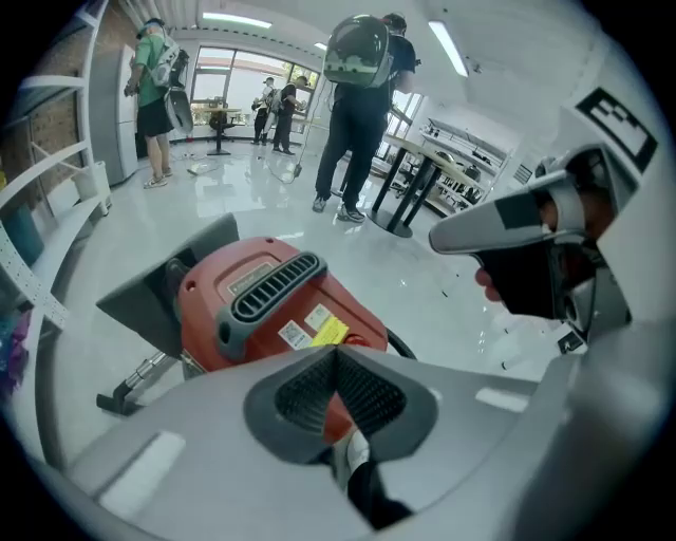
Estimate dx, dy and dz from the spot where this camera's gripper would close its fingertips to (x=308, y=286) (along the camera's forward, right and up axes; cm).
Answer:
(7.8, -4.0, 3.6)

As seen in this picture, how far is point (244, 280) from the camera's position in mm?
159

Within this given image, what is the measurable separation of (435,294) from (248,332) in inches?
44.00

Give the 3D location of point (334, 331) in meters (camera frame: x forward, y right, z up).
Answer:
(0.173, -0.002, -0.066)

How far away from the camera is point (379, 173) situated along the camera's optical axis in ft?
11.702

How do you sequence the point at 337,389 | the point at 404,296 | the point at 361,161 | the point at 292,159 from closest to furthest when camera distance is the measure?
the point at 337,389 < the point at 404,296 < the point at 361,161 < the point at 292,159

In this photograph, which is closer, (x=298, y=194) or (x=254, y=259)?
(x=254, y=259)

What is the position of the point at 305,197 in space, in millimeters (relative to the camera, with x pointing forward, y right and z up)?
(1363, -273, 694)

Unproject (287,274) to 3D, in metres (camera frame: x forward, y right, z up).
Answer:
(0.149, -0.046, -0.001)

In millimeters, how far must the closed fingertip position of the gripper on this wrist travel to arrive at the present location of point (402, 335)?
671

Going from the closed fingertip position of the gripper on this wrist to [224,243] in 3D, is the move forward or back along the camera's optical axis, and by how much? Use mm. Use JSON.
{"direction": "forward", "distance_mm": 140}

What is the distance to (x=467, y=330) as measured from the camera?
813 millimetres

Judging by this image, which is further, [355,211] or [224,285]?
[355,211]

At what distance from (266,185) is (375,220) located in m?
1.087

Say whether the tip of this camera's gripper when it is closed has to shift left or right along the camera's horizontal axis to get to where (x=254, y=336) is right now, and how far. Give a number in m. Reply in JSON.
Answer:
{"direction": "left", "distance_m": 0.083}

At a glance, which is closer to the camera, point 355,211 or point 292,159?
point 355,211

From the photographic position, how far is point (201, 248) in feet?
0.681

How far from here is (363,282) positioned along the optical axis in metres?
0.823

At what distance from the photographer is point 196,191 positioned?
3.160 ft

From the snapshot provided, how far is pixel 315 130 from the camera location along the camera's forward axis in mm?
2973

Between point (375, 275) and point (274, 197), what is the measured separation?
1.032m

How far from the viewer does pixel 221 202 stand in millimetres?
950

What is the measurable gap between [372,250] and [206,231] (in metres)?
0.961

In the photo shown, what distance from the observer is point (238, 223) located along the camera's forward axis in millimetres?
849

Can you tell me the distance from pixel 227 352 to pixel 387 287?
827 mm

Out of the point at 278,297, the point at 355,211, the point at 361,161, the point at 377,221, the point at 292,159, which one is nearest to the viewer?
the point at 278,297

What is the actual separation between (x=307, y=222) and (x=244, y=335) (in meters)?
1.050
